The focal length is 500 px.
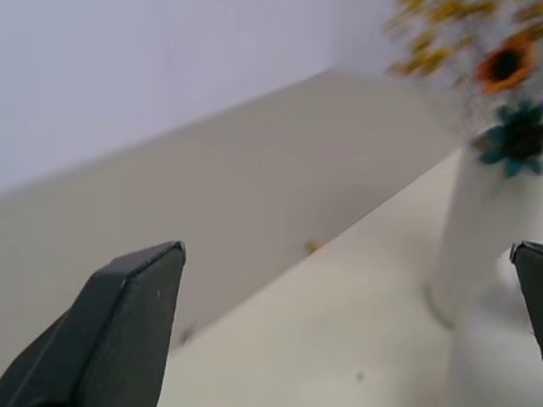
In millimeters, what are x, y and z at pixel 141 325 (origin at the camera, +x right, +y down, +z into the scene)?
(-20, 19, 78)

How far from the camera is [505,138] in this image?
28.1 cm

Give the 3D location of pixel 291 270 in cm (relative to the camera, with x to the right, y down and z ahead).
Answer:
(1.8, 6.3, 46.8)

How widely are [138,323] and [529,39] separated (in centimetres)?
24.8

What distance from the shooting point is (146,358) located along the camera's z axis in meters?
0.08

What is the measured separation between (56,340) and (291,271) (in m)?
0.41

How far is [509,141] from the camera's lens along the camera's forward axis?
0.28m

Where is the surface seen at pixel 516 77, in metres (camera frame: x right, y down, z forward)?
(0.126, -0.065, 0.252)

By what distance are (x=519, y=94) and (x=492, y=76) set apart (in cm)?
2.8

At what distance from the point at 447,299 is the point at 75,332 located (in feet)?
1.07

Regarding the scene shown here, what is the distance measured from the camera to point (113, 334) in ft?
0.22

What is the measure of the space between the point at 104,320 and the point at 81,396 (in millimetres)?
11

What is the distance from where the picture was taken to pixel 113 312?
7.0 cm

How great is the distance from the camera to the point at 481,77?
26.0 centimetres

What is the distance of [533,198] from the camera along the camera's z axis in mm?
312

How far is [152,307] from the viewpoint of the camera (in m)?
0.08

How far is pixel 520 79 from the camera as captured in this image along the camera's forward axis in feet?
0.83
